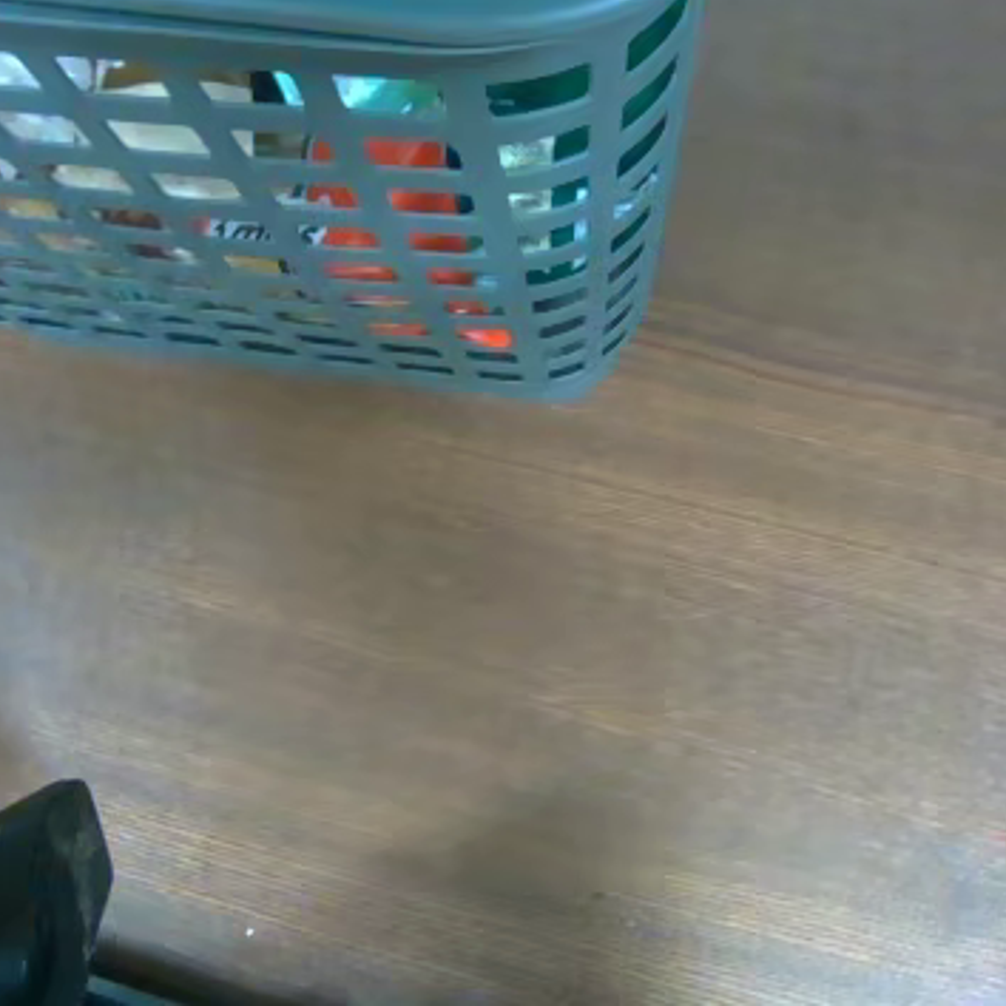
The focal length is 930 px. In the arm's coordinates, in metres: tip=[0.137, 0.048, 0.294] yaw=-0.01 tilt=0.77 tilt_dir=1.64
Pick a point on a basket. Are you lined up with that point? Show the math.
Basket: at (294, 177)
Where the gripper would land if it went straight down: (620, 821)
Offset right in the picture ~ -0.086 m
Offset up in the picture ~ 0.170 m
Picture right, in the arm's axes = (cos(yaw), sin(yaw)) = (cos(-0.01), sin(-0.01)) = (1.000, -0.010)
Picture up, in the arm's axes = (-sin(yaw), cos(yaw)) = (0.010, 1.000)
Move = offset right * picture right + offset up * picture up = -0.086 * (1.000, -0.010) + 0.170 * (0.010, 1.000) = (-0.084, 0.171) m
New position = tip + move = (0.137, 0.048) + (-0.084, 0.171) = (0.053, 0.219) m
Distance to move = sqrt((-0.084)**2 + 0.171**2) = 0.191 m
Lined up (within 0.02 m)? 0.191 >= 0.02, so no
